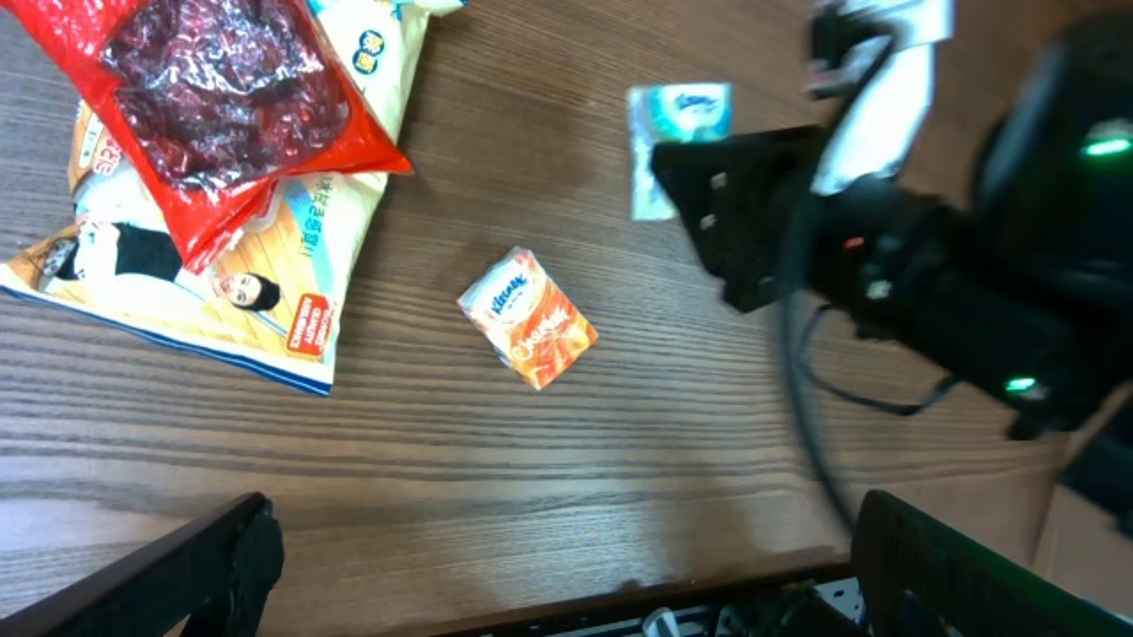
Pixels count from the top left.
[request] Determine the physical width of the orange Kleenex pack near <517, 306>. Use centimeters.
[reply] 4.9 centimetres
